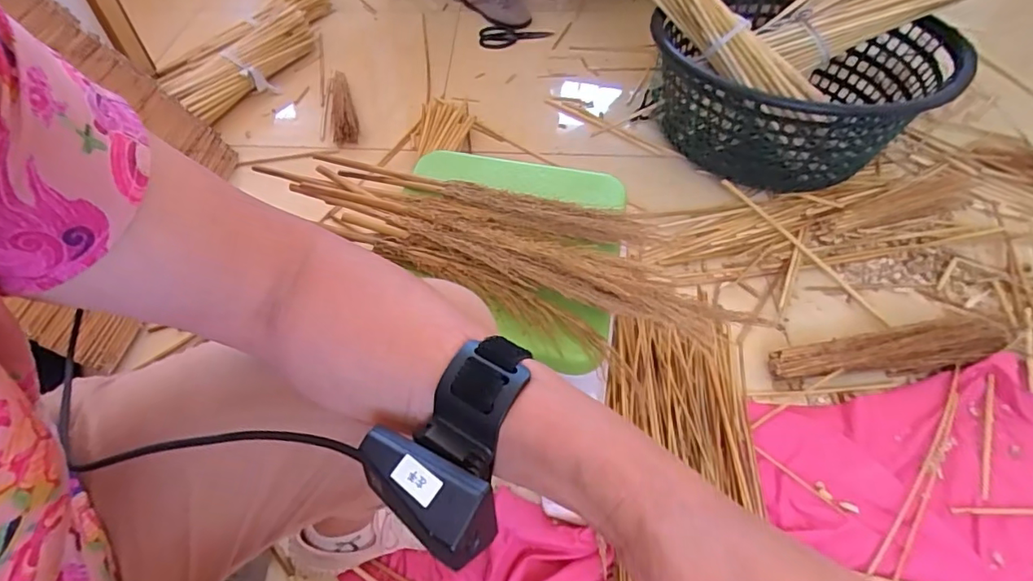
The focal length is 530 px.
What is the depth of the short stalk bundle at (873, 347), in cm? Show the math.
Edge pixels: (771, 376), (1007, 332)
Real span ~ 33.8 cm
Span in pixels = sqrt((1007 - 771)**2 + (376 - 332)**2) = 240 px
Distance from the camera = focal length * real span / span in pixels = 530 * 33.8 / 240 = 74.6 cm
